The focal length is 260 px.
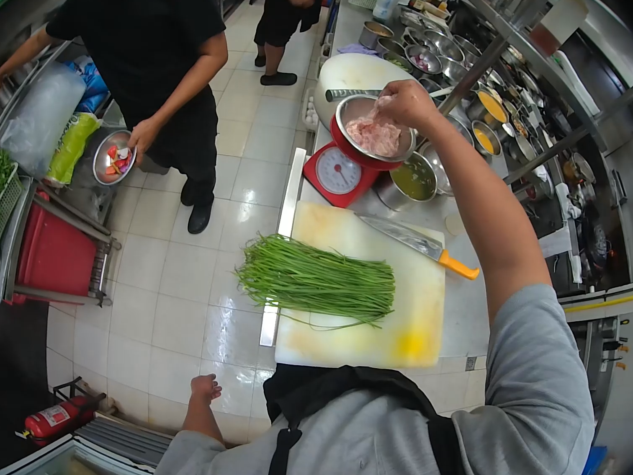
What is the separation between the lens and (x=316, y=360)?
472 mm

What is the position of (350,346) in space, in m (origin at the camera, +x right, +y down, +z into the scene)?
(0.072, 0.220, 0.491)

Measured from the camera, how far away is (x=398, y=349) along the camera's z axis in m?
0.506

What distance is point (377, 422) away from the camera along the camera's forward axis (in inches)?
9.51

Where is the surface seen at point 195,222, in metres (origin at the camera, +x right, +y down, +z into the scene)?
(-0.647, -0.087, 1.276)

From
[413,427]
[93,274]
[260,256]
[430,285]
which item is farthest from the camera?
[93,274]

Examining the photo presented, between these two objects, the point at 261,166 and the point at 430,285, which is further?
the point at 261,166

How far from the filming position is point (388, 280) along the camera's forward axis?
502 mm

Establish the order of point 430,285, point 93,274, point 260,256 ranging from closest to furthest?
1. point 260,256
2. point 430,285
3. point 93,274

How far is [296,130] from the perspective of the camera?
1.613 metres

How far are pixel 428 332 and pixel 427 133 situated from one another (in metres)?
0.433

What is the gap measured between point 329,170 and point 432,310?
40.5 centimetres

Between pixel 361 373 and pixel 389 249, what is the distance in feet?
1.054

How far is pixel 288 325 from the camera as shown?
1.568ft

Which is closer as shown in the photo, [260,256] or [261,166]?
[260,256]

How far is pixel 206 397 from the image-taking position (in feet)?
1.638

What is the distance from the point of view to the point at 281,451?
0.615 ft

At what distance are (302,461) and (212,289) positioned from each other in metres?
1.212

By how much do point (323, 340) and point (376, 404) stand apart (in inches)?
8.27

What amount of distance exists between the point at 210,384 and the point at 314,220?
0.495 m

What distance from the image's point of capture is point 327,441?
20.8cm

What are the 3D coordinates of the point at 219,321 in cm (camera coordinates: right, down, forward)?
(-50.1, 43.8, 122.5)
